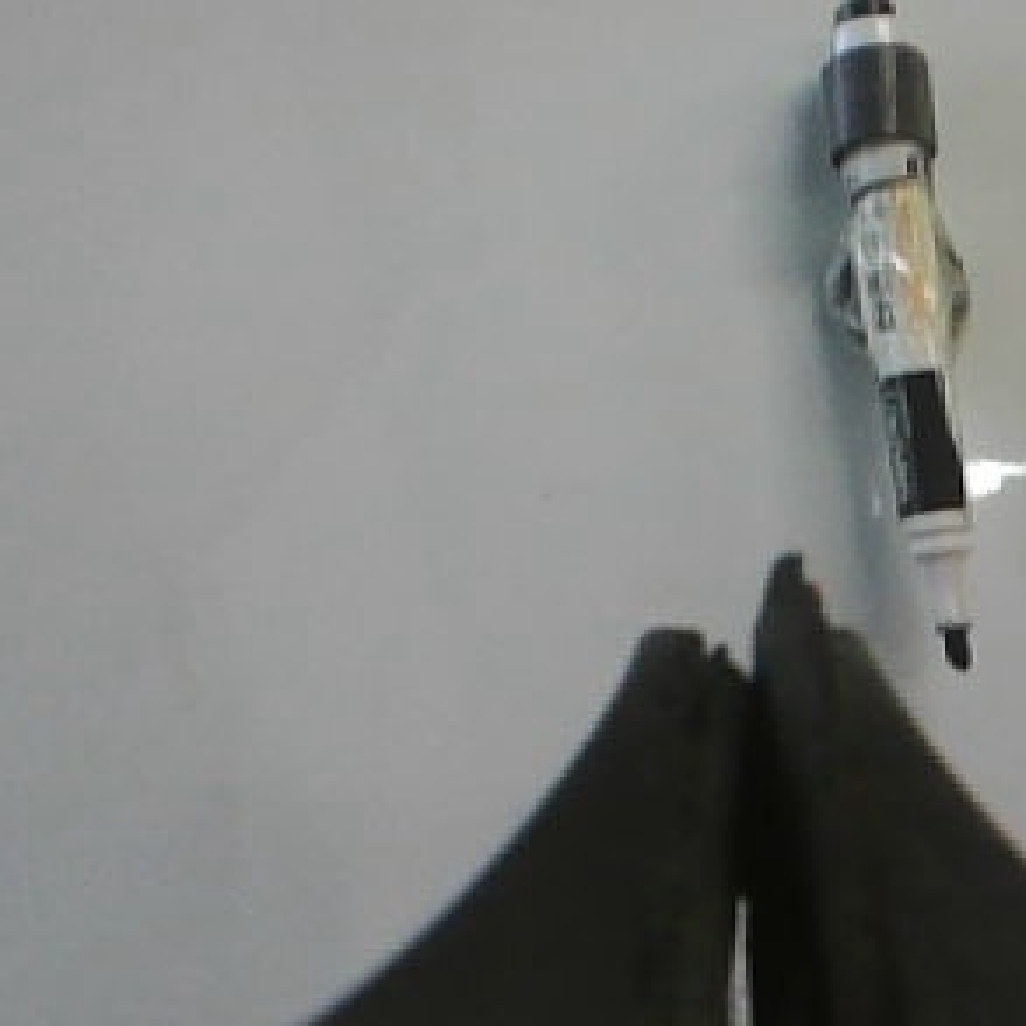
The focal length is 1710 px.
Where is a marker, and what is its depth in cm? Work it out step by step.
Position in the image: (901, 278)
Opposite edges: (845, 0), (966, 668)
Span in pixels = √((966 − 845)² + (668 − 0)²) = 679 px
True span ≈ 14.0 cm
Distance from the camera = focal length × true span / span in pixels = 1710 × 14.0 / 679 = 35.3 cm
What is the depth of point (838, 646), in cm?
11.4
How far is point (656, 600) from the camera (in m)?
0.37
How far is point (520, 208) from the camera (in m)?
0.38
